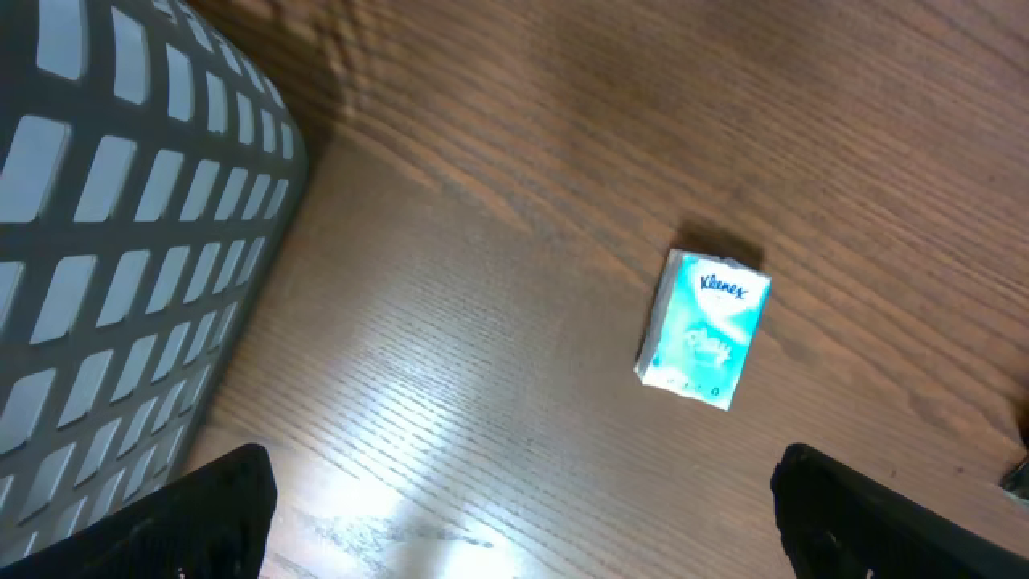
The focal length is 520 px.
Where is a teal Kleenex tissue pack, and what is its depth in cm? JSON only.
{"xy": [713, 291], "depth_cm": 27.2}
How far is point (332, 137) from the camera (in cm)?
30.1
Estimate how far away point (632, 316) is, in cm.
30.5
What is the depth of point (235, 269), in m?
0.243
